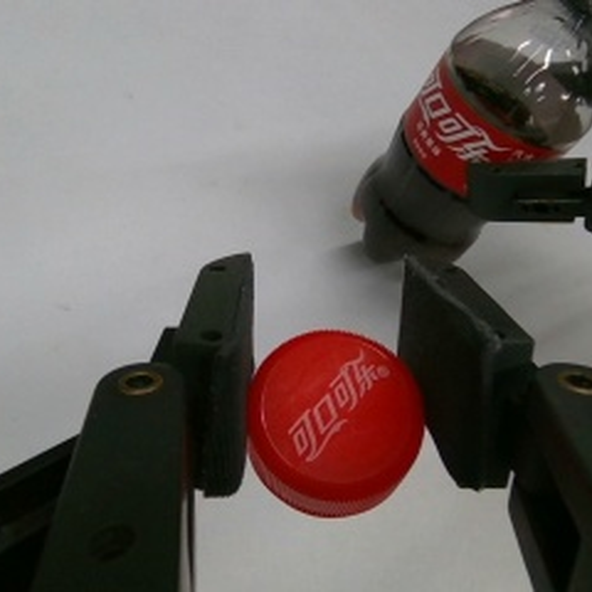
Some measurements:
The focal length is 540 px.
- Judging by the image, which way, down or up, should the red cap at pixel column 336, row 425 go to reach the bottle?
- up
- Image question: is the red label up or down from the red cap at pixel column 336, row 425?
- up
- To get to the red cap at pixel column 336, row 425 in this view, which way must the red label slide, left or right?
- left
- I need the red cap at pixel column 336, row 425 at the bottle. Do I move it left or right in the picture?
- right
- Would a 4.2 cm gap between the fingers be too small for the red cap at pixel column 336, row 425?
- no
- In this wrist-camera image, is the red cap at pixel column 336, row 425 farther from the camera than the red label or closer to it?
- closer
- Which way does the red cap at pixel column 336, row 425 need to move relative to the camera to reach the bottle, farther or closer?
- farther
